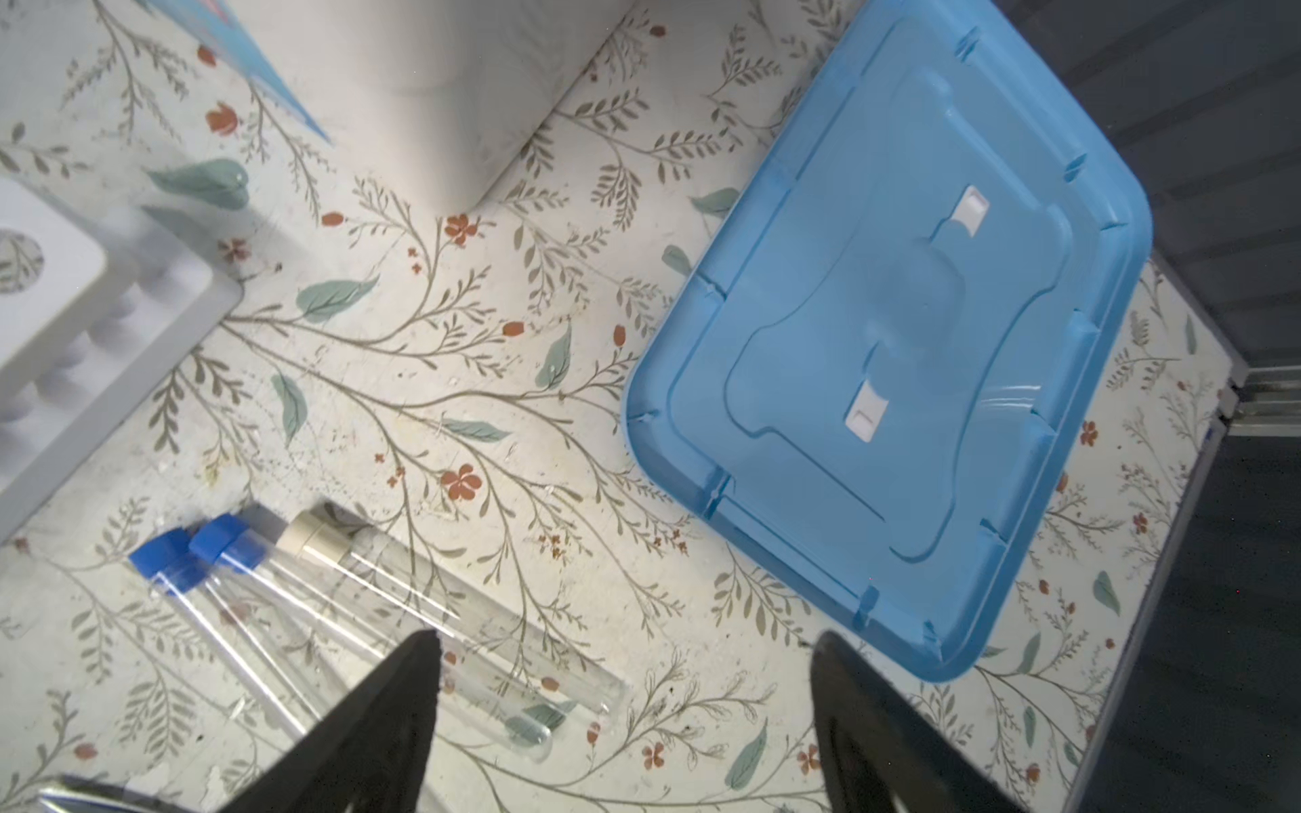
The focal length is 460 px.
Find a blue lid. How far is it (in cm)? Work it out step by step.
Location: (864, 379)
Endpoints: (770, 569), (1068, 95)
Apparent size = √((1068 - 770)² + (569 - 95)²) = 560 px
Physical size ≈ 33.4 cm
Distance from the camera = focal length · physical size / apparent size = 460 · 33.4 / 560 = 27.4 cm
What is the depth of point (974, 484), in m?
0.27
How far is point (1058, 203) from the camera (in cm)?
29.6
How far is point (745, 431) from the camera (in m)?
0.23
